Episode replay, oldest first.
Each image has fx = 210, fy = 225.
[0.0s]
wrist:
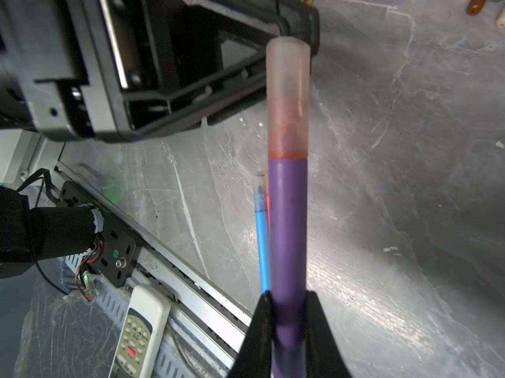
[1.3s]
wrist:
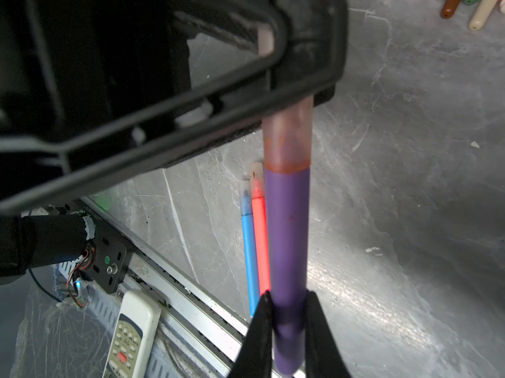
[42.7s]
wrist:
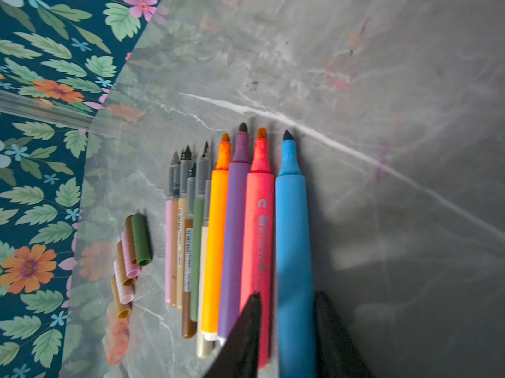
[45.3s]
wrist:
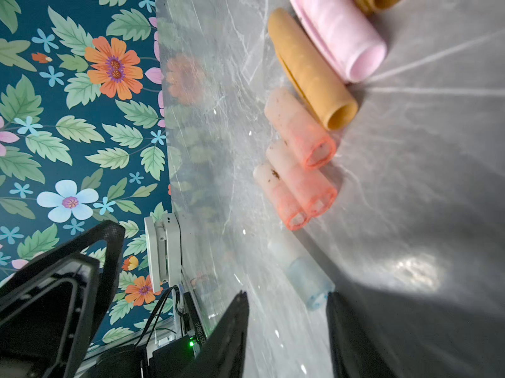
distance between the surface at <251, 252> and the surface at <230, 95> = 0.115 m
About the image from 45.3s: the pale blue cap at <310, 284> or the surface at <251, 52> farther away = The surface at <251, 52>
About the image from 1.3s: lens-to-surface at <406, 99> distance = 0.166 m
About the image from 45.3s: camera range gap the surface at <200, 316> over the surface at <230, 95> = 0.208 m
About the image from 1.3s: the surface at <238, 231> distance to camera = 0.246 m
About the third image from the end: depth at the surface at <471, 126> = 0.142 m
